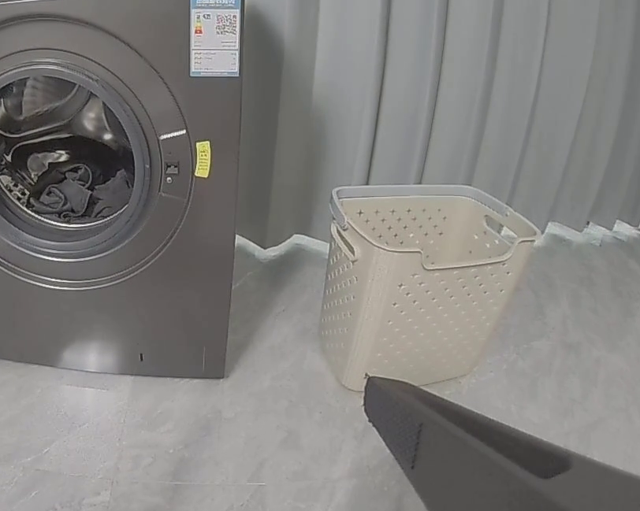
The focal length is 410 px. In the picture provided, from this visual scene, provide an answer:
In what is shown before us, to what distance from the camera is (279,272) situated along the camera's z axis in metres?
1.207

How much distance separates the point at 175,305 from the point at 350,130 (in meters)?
0.755

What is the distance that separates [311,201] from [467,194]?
47.9 centimetres

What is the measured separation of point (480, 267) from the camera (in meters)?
0.774

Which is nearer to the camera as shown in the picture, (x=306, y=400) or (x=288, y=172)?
(x=306, y=400)

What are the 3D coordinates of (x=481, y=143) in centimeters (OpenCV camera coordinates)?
(53.7, -33.8, 133.7)

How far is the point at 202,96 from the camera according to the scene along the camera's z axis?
0.511 meters

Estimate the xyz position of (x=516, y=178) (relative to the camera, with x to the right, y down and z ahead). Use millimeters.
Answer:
(698, -241, 1445)

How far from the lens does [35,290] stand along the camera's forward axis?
612 millimetres

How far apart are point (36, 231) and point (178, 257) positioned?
26.1 centimetres

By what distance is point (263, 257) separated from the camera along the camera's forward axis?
126.5 centimetres

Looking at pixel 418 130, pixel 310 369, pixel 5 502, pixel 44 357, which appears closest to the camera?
pixel 5 502

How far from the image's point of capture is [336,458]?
2.414ft

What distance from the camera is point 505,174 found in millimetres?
1415

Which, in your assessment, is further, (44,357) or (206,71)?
(44,357)

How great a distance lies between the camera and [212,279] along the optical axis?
674 mm

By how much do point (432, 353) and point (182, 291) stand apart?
50.9 centimetres

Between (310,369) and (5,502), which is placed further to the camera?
(310,369)

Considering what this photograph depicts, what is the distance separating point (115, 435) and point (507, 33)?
1456 millimetres

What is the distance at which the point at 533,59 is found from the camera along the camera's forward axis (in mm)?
1221

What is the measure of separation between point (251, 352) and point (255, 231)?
1.440 ft

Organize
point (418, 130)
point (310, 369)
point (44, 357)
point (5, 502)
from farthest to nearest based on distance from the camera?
point (418, 130)
point (310, 369)
point (44, 357)
point (5, 502)

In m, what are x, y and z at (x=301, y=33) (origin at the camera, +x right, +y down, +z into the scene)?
(-0.019, -0.576, 0.995)
